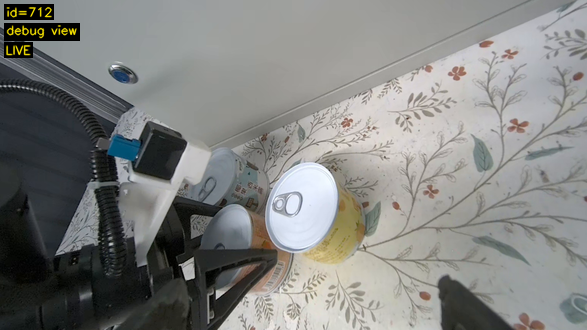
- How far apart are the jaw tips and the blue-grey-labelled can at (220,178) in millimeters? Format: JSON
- {"answer_mm": 238}
